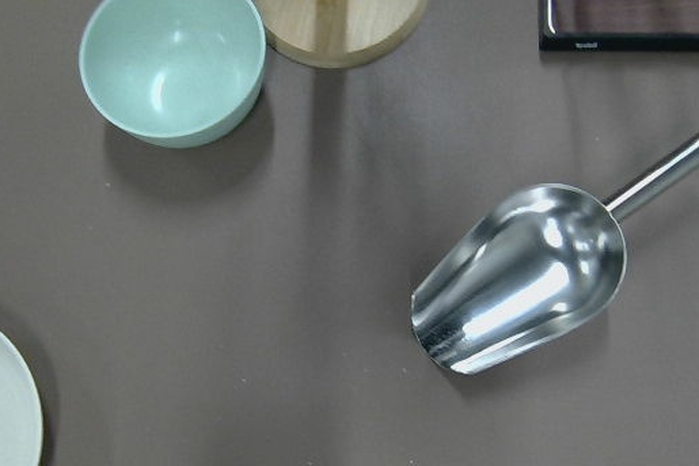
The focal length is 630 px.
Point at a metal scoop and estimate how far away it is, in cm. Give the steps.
Pixel: (539, 266)
Endpoints: (549, 184), (608, 303)
Size in the image = √((608 − 549)² + (303 − 184)²) = 133 px
True size ≈ 8.8 cm
Distance from the camera = focal length × true size / size in the image = 630 × 8.8 / 133 = 41.7 cm
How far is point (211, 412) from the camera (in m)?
0.449
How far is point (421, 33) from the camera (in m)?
0.494
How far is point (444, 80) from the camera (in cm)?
48.4
